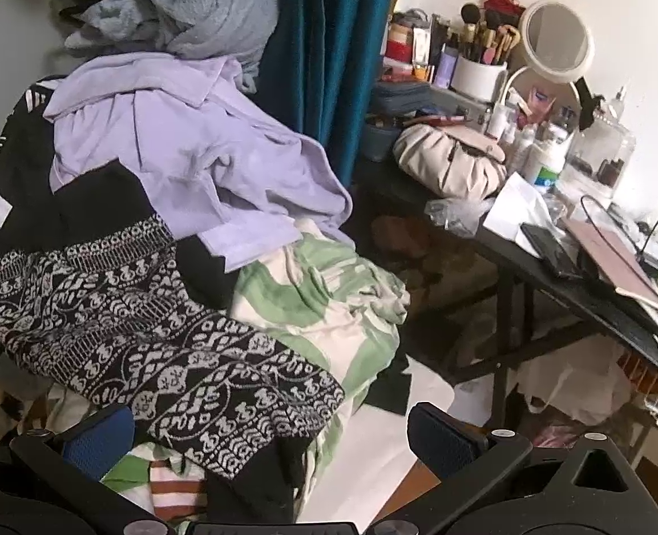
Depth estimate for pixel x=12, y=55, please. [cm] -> 128.6 cm
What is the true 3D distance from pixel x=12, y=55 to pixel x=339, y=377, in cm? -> 185.8 cm
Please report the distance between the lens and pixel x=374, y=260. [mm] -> 1079 mm
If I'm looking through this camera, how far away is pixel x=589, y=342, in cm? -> 91.2 cm
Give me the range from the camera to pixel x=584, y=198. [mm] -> 851 mm
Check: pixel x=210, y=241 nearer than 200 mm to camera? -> no
